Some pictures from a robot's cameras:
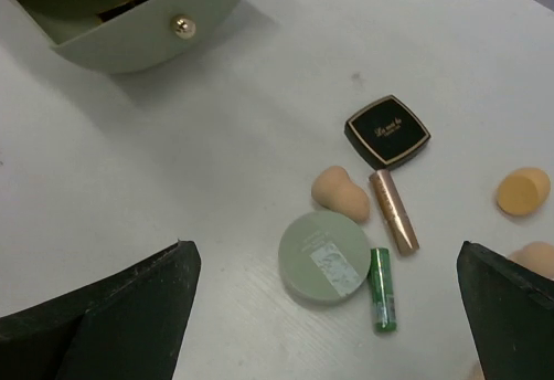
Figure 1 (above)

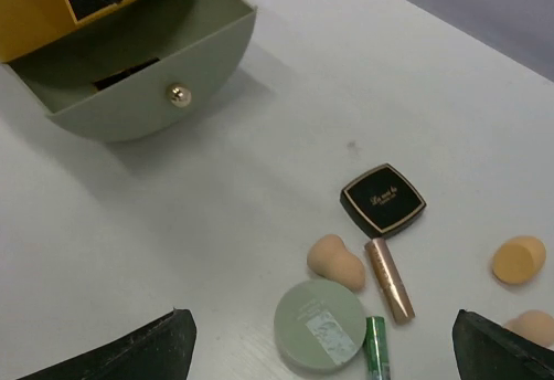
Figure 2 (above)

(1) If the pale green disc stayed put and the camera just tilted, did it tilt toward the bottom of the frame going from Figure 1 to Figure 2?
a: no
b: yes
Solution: a: no
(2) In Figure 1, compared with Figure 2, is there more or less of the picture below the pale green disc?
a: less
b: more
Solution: b: more
